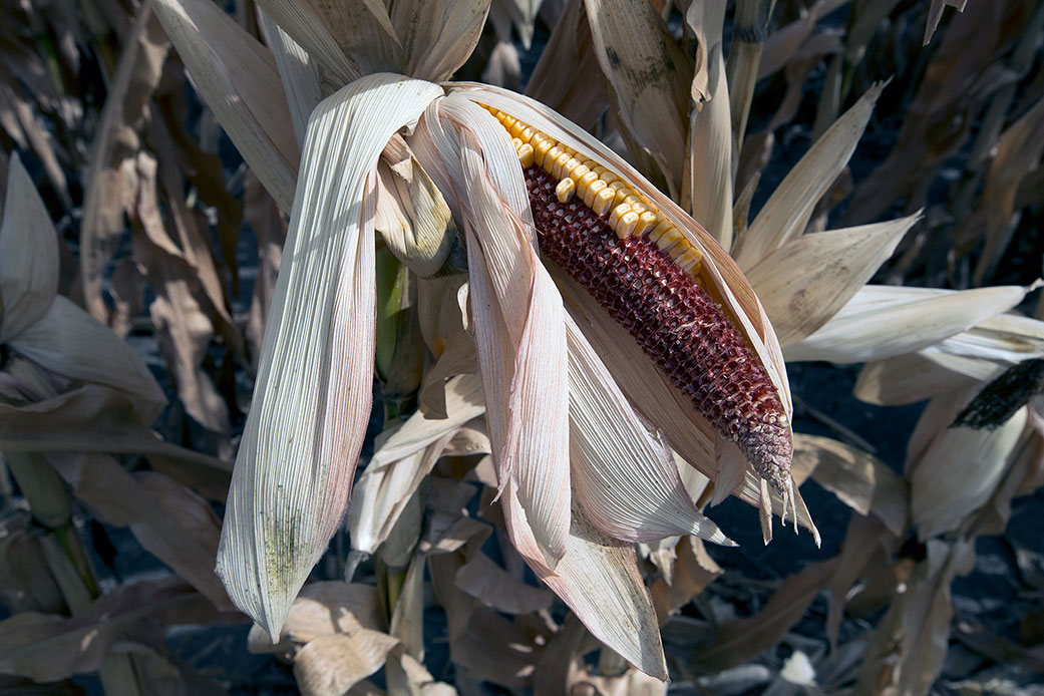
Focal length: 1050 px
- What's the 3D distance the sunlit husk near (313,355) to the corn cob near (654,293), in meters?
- Close to 0.127 meters.
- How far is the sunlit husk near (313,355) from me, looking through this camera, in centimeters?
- I'd say 37.8 centimeters.
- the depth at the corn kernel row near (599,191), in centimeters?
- Its depth is about 39.3 centimeters.
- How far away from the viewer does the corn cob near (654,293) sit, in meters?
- 0.392 meters from the camera.
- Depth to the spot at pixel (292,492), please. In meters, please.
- It's about 0.377 meters away.
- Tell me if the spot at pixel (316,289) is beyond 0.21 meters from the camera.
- Yes.
